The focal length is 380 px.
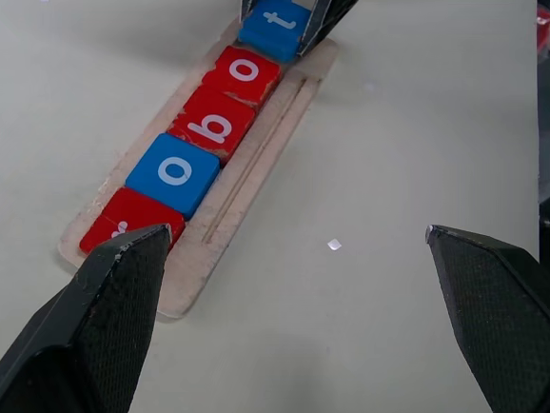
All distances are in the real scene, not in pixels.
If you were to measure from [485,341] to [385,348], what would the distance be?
78 mm

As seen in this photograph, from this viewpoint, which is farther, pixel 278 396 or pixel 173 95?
pixel 173 95

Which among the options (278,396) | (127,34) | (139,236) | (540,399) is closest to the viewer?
(540,399)

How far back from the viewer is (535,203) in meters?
0.187

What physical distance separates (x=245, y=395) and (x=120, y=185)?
10.0 centimetres

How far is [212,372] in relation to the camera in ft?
0.452

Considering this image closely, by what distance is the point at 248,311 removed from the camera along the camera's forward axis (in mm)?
149

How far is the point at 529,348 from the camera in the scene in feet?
0.210

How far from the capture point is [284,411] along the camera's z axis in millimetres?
135

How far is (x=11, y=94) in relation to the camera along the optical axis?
0.175 meters

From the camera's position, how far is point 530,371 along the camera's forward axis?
0.209 feet

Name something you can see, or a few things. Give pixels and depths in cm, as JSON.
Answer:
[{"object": "wooden tray", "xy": [245, 162], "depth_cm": 17.4}]

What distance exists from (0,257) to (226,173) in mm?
98

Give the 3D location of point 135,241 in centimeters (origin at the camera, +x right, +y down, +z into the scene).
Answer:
(-3.0, 0.7, 8.0)

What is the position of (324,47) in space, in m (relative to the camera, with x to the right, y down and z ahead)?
(0.028, -0.090, 0.211)

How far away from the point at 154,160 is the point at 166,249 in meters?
0.073

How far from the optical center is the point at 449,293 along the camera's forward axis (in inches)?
3.60

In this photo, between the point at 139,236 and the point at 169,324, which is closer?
the point at 139,236
